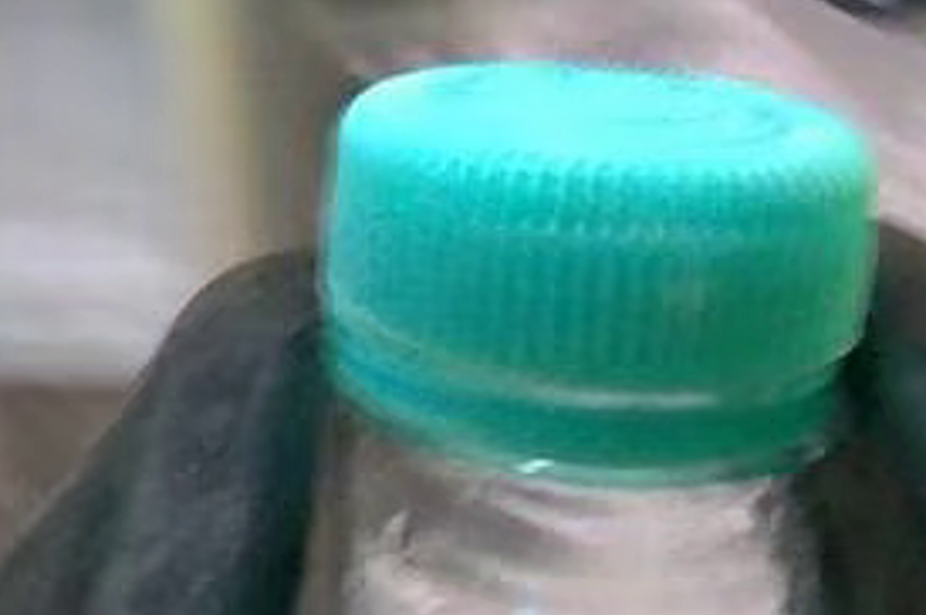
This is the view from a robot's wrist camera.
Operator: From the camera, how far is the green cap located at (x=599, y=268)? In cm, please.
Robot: 6.7 centimetres
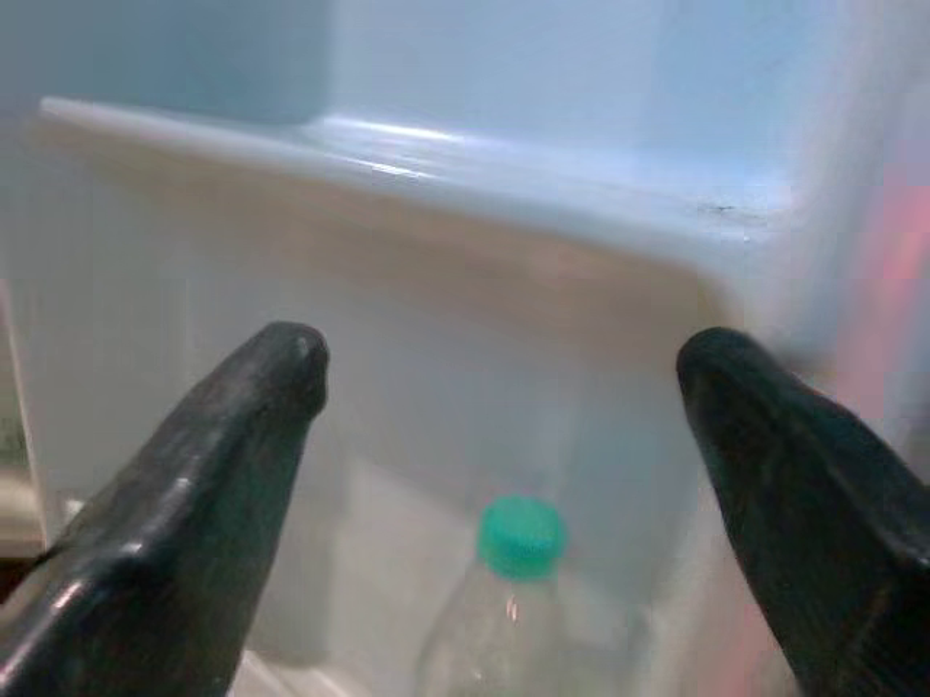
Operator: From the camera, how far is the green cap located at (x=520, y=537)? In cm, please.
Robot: 20.8 centimetres
